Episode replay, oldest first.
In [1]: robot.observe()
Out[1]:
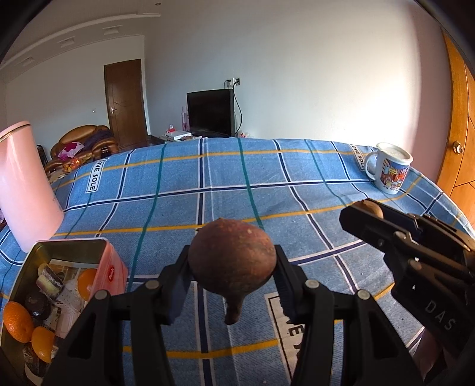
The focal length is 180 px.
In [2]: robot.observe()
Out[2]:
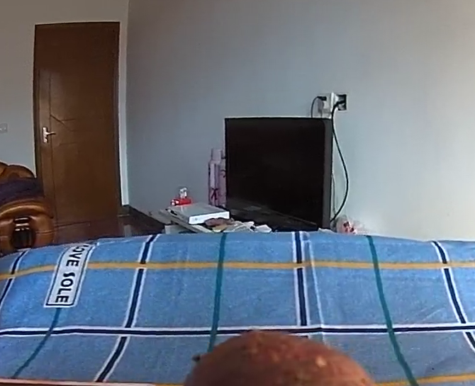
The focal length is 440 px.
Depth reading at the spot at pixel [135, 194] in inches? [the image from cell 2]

Its depth is about 169.6 in.

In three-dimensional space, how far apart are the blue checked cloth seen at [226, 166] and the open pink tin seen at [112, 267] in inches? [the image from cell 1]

Roughly 9.9 in in a straight line.

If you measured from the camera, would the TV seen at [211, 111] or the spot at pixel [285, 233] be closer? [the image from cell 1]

the spot at pixel [285, 233]

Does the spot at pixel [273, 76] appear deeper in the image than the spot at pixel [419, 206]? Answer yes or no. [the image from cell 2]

Yes.

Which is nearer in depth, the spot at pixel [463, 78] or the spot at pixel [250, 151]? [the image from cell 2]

The closer one is the spot at pixel [463, 78].

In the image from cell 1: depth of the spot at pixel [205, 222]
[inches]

The spot at pixel [205, 222] sits about 9.5 in away.

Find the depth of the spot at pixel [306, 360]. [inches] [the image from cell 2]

That's 3.4 in.

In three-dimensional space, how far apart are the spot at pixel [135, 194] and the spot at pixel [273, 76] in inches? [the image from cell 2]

Around 99.1 in.

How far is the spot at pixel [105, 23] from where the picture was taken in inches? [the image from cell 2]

Roughly 163.3 in.

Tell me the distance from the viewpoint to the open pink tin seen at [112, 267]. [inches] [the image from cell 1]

Somewhere near 5.3 in.

